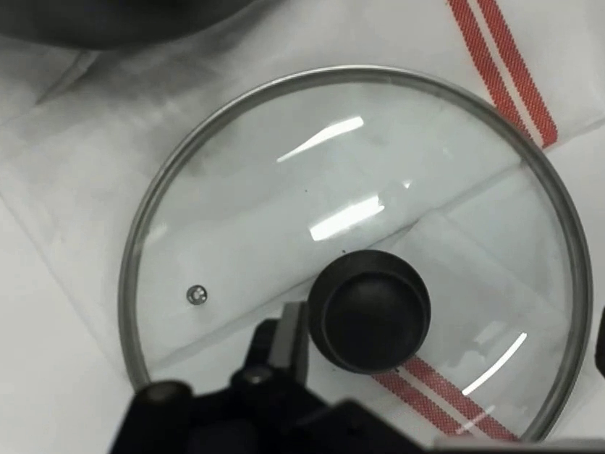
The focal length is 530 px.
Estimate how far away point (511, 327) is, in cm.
30.8
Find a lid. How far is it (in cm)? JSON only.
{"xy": [358, 160], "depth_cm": 29.2}
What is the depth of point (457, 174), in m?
0.298
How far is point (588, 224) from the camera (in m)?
0.309
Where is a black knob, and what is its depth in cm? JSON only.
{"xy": [367, 295], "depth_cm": 22.5}
